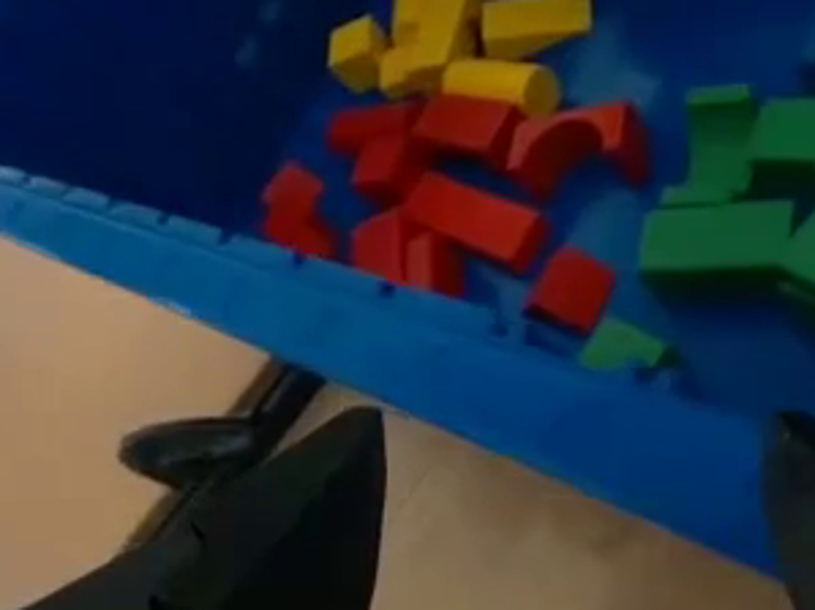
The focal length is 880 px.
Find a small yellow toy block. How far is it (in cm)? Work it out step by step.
Position in the image: (361, 42)
Endpoints: (353, 88), (361, 17)
Size in the image = √((361 - 353)² + (88 - 17)²) = 71 px
Real size ≈ 4.3 cm
Distance = focal length · real size / size in the image = 880 · 4.3 / 71 = 53.3 cm
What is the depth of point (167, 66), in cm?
50.0
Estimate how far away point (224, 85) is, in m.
0.531
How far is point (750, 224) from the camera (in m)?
0.340
